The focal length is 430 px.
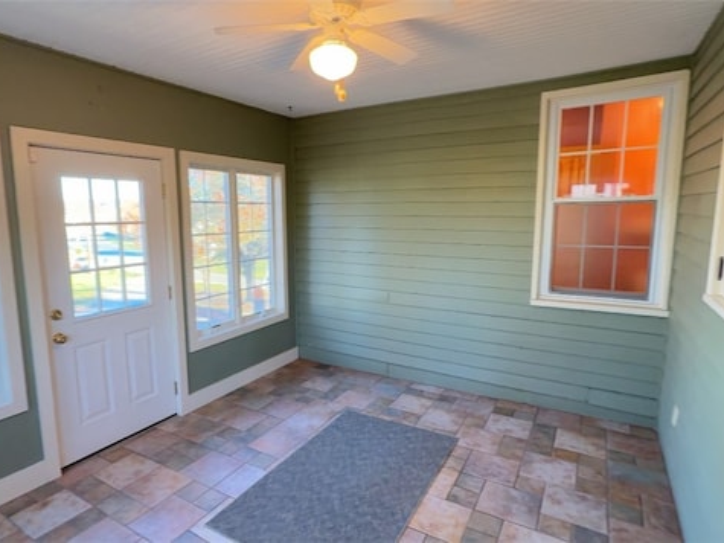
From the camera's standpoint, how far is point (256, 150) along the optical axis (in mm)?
4038

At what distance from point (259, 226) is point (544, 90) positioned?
272cm

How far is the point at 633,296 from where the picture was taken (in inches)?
135

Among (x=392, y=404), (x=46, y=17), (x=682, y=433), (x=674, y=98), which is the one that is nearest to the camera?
(x=46, y=17)

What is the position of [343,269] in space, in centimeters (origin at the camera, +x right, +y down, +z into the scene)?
(-21, -2, 443)

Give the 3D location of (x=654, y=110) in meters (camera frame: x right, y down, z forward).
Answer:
(2.04, -1.13, 3.25)

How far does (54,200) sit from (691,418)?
3792 millimetres

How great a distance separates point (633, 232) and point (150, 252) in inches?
146

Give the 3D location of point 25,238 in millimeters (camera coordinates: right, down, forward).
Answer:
(-1948, -189, 2296)

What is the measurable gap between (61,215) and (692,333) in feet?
12.3

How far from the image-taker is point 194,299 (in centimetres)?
347

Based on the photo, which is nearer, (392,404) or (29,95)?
(29,95)

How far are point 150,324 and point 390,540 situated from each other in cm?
223

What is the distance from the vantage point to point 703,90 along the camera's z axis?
2710 millimetres

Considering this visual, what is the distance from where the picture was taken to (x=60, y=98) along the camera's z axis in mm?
2445

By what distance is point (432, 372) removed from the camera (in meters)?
4.15

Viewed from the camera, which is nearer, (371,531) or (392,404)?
(371,531)

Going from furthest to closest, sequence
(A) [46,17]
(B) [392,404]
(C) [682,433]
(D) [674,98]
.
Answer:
(B) [392,404]
(D) [674,98]
(C) [682,433]
(A) [46,17]

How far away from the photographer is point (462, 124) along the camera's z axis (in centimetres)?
372

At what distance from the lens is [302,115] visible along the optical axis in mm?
4330

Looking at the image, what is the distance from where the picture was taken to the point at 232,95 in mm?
3505

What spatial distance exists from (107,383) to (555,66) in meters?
3.83

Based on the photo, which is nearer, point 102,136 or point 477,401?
point 102,136
